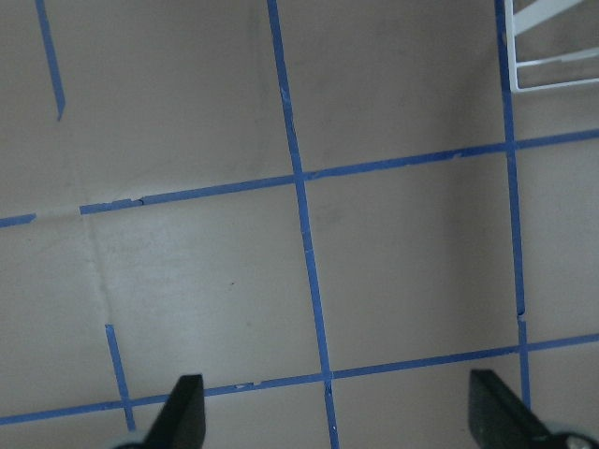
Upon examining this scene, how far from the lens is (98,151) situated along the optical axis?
1.581ft

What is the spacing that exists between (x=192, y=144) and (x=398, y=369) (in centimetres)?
35.7

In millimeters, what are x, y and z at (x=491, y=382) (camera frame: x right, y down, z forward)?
(58, 48, 132)

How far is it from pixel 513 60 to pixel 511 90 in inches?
1.20

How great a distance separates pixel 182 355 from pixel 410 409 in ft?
0.94

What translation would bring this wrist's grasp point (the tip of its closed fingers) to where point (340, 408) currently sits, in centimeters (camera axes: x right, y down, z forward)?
(3.6, 16.7, 37.2)

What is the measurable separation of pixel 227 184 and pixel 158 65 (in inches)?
5.75

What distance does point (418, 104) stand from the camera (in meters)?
0.47

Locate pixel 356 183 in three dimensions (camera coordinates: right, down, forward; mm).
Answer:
(61, -46, 489)

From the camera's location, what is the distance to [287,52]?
466 mm

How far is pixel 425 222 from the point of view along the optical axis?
19.53 inches

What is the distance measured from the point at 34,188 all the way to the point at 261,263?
0.882 ft

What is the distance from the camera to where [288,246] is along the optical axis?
0.50m

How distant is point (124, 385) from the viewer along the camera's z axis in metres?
0.53

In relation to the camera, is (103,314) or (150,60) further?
(103,314)

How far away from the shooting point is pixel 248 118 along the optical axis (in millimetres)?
477

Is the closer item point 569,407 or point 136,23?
point 136,23

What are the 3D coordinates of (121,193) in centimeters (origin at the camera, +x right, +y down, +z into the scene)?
(-20.3, -3.5, 49.0)

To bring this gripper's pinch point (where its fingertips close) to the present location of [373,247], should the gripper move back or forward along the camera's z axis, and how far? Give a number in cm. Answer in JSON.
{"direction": "forward", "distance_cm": 34.1}

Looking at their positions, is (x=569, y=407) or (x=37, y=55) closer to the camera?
(x=37, y=55)

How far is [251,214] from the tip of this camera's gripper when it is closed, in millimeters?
348

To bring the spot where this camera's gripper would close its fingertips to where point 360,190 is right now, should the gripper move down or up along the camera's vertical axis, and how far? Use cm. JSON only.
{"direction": "up", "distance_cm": 9.6}

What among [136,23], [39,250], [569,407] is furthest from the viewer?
[569,407]

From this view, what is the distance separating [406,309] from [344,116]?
0.768ft

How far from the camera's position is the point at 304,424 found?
53.6 centimetres

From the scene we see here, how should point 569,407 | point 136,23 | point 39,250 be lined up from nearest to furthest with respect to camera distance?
point 136,23, point 39,250, point 569,407

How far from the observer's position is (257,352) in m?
0.52
